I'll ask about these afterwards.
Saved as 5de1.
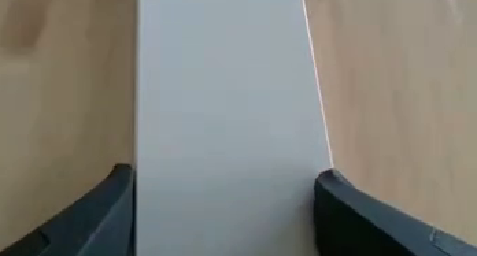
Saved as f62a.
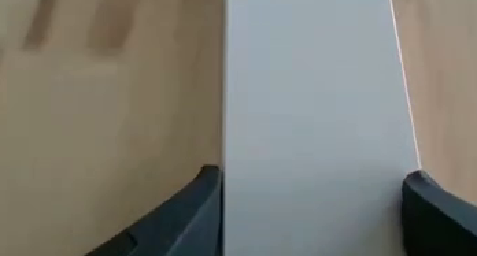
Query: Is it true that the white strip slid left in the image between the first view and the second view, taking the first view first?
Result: no
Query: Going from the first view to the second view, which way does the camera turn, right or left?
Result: left
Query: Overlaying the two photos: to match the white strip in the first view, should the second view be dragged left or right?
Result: left
